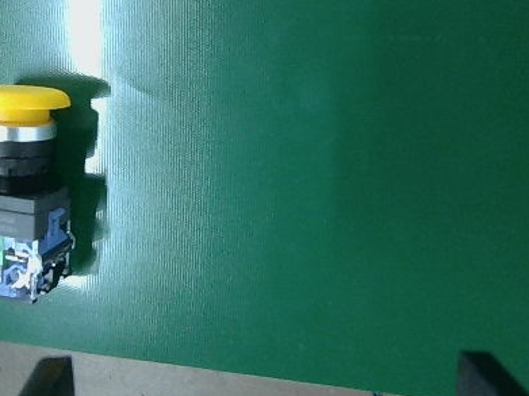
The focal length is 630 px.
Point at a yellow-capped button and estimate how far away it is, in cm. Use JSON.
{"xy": [10, 104], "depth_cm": 22.8}
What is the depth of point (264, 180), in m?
0.24
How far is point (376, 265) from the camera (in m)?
0.23
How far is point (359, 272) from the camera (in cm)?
23.1
